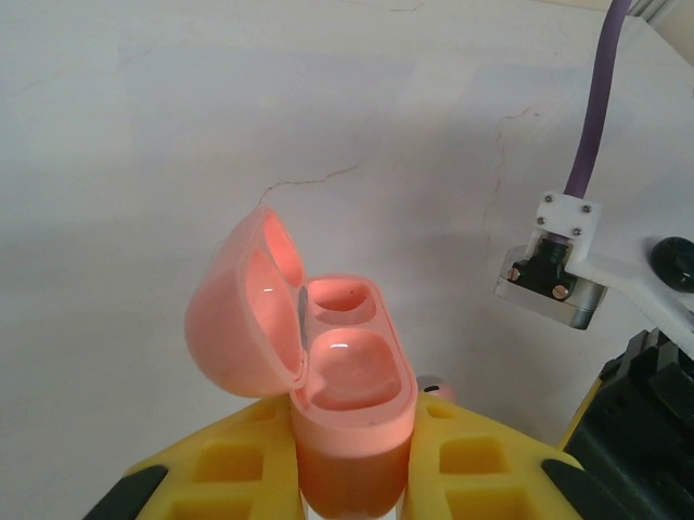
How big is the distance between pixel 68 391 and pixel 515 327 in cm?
24.4

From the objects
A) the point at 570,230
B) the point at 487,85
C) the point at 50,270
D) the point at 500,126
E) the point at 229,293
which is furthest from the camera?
the point at 487,85

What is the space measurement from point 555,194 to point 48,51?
1.044 ft

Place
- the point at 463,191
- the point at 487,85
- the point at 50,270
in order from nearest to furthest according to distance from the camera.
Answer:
the point at 50,270, the point at 463,191, the point at 487,85

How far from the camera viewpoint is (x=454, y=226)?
302mm

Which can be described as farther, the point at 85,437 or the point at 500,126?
the point at 500,126

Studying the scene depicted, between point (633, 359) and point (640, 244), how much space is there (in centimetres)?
25.0

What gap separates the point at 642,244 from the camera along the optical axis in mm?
360

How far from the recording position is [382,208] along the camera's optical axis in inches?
11.44

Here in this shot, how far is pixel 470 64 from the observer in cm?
43.4

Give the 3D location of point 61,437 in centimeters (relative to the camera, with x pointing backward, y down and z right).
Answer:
(-17.1, 7.2, -11.6)

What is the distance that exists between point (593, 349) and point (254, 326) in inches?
11.18

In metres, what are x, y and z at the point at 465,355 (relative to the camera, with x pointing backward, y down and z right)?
(-0.249, 0.056, 0.069)

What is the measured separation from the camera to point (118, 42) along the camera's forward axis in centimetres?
30.0

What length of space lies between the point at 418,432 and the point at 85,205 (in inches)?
8.89

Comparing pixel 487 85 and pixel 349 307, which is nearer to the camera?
pixel 349 307

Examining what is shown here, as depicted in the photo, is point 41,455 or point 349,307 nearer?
point 349,307

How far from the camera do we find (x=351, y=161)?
12.04 inches

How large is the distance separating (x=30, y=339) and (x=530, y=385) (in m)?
0.260

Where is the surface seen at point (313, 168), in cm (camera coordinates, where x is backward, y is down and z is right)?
(-29.2, -6.2, -2.3)

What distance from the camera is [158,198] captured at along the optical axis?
24.3 centimetres

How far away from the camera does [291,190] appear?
0.903 feet

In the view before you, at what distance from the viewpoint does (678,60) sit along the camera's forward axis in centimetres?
63.0
